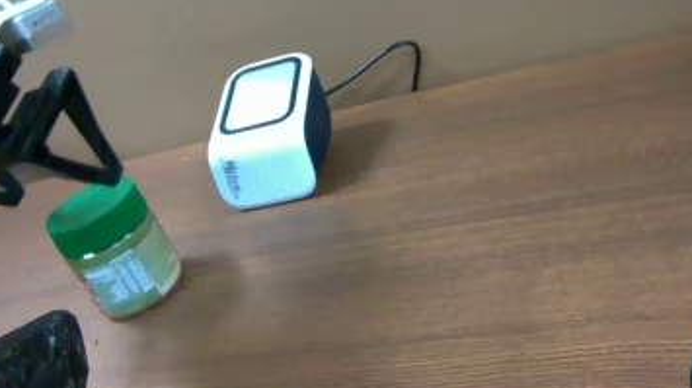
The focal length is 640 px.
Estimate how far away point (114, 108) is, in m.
0.724
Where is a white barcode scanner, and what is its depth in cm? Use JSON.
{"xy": [271, 123], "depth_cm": 52.1}
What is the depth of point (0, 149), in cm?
33.0
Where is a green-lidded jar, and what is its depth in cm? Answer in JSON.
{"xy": [108, 232], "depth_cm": 42.8}
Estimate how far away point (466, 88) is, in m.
0.614
